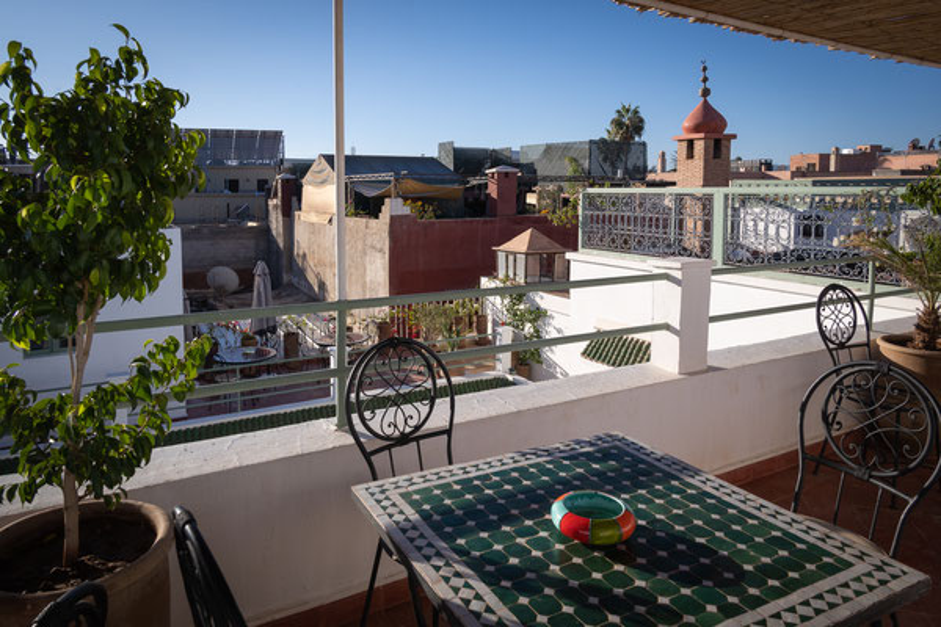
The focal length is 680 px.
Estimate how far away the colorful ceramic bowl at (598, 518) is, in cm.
173.1
